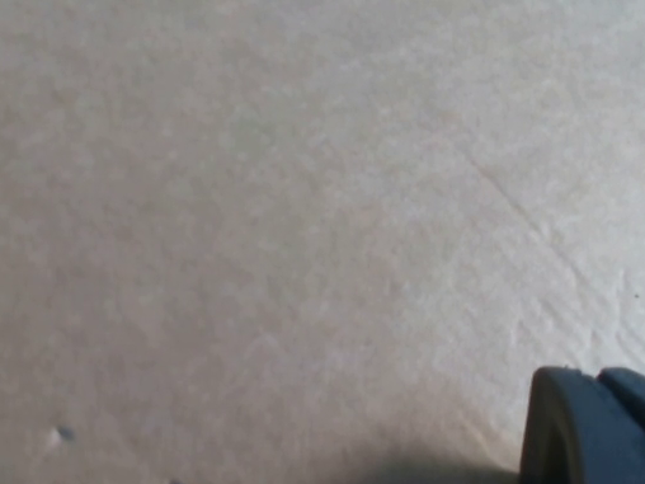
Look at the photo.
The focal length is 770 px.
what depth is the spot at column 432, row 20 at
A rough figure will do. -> About 18 centimeters
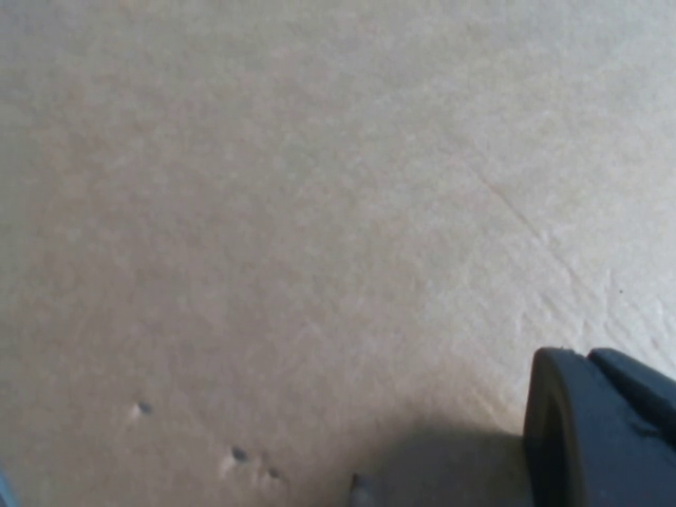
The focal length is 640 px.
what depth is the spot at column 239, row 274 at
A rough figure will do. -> About 12 centimeters
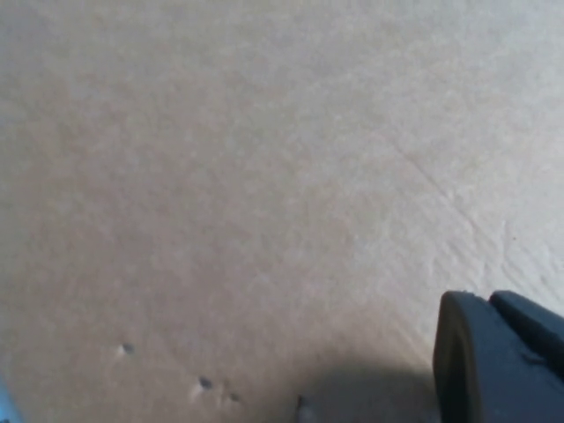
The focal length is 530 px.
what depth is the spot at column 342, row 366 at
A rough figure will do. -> About 11 centimeters
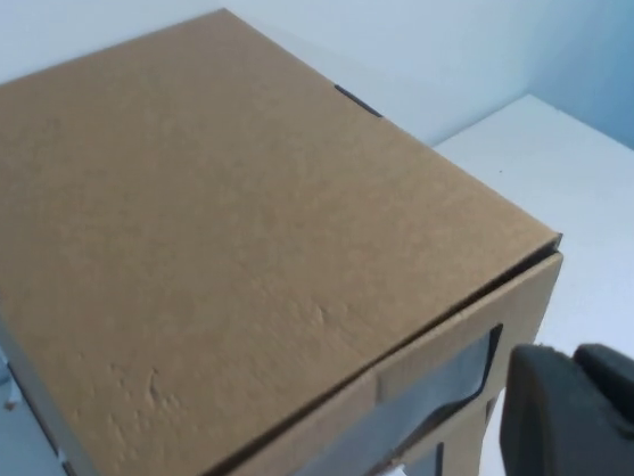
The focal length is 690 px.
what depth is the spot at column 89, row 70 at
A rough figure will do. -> About 52 centimeters
